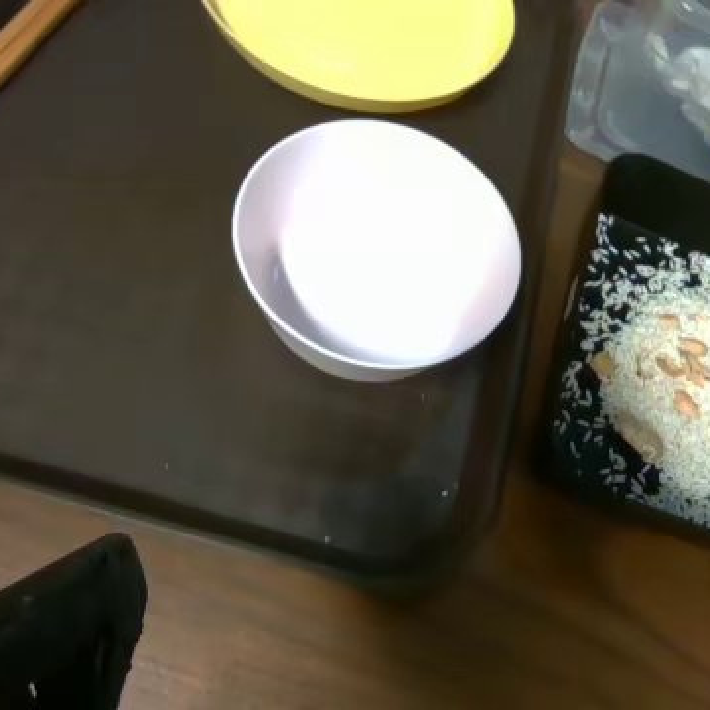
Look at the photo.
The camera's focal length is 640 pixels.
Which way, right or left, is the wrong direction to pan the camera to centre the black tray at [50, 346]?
right
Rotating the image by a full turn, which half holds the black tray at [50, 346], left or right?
left
